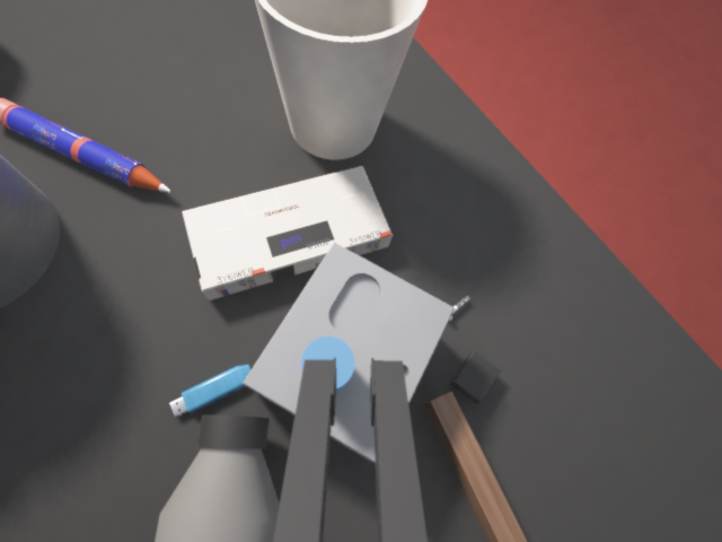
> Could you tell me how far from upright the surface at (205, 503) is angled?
About 63°
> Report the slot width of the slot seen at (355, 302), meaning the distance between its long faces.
About 1.8 centimetres
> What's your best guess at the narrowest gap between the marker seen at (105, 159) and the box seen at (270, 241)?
About 2.2 centimetres
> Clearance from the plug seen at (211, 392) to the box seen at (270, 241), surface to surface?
About 4.1 centimetres
